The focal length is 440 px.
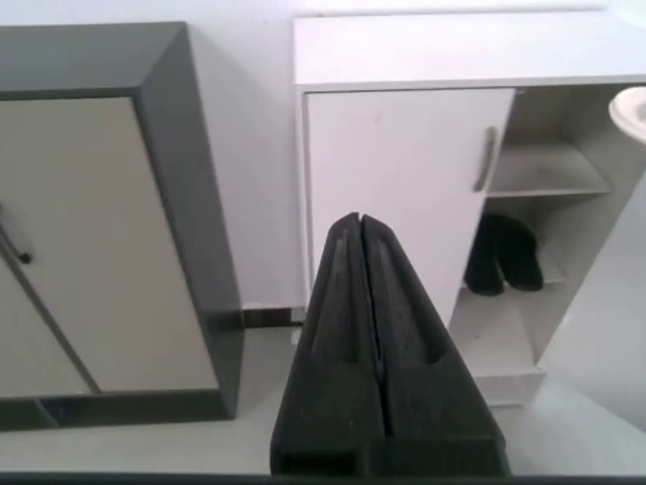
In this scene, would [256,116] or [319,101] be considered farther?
[256,116]

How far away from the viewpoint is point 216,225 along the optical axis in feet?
2.282

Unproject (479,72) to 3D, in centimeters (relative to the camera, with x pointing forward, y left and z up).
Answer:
(41.6, -15.0, 16.4)

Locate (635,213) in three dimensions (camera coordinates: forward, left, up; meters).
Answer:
(0.519, -0.378, 0.035)

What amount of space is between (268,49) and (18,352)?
565 millimetres

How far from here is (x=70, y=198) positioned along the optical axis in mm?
471

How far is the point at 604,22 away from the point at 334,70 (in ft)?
1.214

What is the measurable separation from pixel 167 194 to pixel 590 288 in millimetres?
570

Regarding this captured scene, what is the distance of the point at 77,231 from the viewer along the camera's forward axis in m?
0.499

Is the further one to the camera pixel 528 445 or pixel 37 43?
pixel 528 445

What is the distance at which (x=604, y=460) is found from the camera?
73.6 centimetres

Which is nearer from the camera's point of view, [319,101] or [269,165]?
[319,101]

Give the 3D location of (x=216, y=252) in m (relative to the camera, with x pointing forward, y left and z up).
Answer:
(0.691, 0.171, -0.016)

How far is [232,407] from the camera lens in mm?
764

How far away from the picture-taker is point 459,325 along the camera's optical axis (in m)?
0.801

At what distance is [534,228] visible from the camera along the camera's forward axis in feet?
2.448

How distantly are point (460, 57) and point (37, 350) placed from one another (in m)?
0.686

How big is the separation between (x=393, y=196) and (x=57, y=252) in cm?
40.3

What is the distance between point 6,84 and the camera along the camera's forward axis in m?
0.407

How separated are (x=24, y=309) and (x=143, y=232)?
8.80 inches

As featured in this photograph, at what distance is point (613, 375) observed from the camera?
0.637 metres
